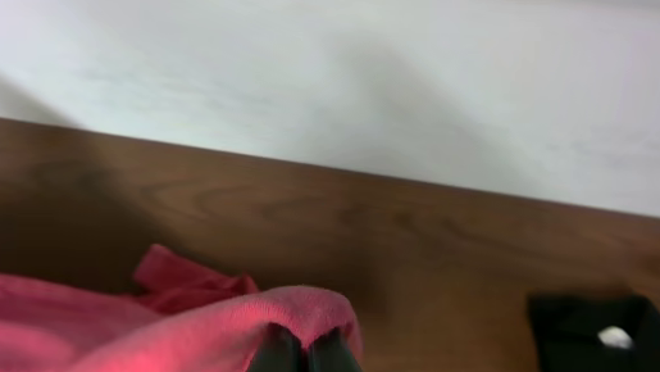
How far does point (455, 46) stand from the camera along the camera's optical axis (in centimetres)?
50.5

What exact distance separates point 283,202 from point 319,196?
6.1 centimetres

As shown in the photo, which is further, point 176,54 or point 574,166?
point 574,166

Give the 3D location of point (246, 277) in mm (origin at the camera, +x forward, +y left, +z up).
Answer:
(601, 122, -134)

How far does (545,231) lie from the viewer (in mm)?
702

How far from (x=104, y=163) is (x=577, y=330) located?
0.76 meters

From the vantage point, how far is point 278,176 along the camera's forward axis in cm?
71.5

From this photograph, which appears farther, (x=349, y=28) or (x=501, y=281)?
(x=501, y=281)

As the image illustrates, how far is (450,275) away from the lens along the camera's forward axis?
0.65 metres

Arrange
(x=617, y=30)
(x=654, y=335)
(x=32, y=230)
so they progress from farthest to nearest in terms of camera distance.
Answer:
1. (x=32, y=230)
2. (x=654, y=335)
3. (x=617, y=30)

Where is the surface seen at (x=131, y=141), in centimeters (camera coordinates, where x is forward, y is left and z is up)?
(73.1, 36.1, 8.0)

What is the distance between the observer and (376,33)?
1.649 feet

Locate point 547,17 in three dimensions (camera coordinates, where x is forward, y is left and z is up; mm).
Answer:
(463, -234, 181)

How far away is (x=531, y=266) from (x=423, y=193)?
198 mm

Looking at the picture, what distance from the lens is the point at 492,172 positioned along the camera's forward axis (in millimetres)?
690

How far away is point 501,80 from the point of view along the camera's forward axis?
1.766ft

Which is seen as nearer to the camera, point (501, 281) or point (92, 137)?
point (501, 281)

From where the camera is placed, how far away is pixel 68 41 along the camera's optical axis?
1.853 ft

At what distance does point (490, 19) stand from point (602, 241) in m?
0.44

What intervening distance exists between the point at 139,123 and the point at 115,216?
0.541ft

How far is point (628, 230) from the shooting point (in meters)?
0.72

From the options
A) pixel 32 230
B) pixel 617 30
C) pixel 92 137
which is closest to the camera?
pixel 617 30

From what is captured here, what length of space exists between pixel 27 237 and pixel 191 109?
12.81 inches
